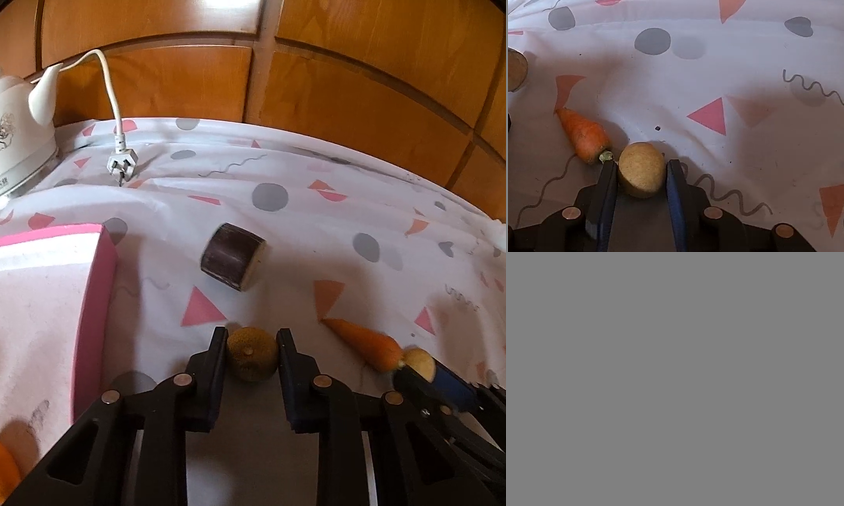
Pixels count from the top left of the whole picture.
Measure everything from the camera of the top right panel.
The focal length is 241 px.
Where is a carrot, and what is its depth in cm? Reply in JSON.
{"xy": [584, 135], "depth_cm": 12.7}
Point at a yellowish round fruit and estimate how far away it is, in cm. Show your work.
Pixel: (640, 174)
Endpoints: (639, 142), (645, 198)
Size in the image = √((645 - 639)² + (198 - 142)²) = 56 px
Actual size ≈ 2.7 cm
Depth = focal length × actual size / size in the image = 241 × 2.7 / 56 = 11.6 cm
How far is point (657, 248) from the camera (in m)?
0.096
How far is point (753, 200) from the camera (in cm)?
10.3
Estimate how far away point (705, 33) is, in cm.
19.3
